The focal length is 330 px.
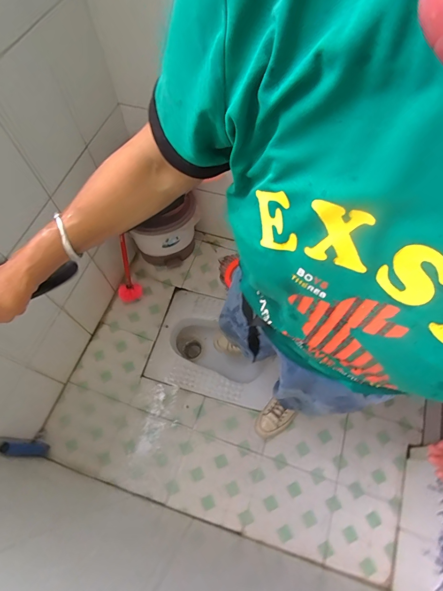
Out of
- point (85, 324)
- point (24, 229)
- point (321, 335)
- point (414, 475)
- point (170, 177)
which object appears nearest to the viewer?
point (321, 335)

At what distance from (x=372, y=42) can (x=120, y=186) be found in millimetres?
288

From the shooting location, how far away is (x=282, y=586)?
2.835 ft

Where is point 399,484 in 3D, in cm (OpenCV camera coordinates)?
(55.2, 58.4, 103.7)

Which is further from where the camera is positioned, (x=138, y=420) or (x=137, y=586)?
(x=138, y=420)

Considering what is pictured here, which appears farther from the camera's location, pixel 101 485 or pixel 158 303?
pixel 158 303

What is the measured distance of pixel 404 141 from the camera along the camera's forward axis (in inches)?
6.39

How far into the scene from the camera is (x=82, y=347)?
1226 mm

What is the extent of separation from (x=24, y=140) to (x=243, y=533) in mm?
1201

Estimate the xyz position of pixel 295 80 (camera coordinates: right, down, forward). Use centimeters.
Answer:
(3.9, -11.4, 17.8)

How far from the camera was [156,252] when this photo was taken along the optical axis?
128.1 cm

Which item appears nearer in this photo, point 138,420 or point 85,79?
point 85,79

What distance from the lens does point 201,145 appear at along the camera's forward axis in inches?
10.47

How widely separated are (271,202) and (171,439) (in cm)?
105.5

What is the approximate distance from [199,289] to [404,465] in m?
0.94

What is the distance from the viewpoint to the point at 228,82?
20.8 cm

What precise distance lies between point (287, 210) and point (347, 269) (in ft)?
0.19

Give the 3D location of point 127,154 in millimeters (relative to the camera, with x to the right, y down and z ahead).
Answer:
(-103, -155, 367)

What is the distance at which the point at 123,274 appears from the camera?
4.397ft

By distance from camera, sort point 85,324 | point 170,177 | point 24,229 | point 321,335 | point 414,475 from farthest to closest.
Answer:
point 85,324
point 414,475
point 24,229
point 170,177
point 321,335

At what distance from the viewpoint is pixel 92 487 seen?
1030 millimetres

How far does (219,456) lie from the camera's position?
3.587 feet

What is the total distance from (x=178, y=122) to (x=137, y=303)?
111.3 cm
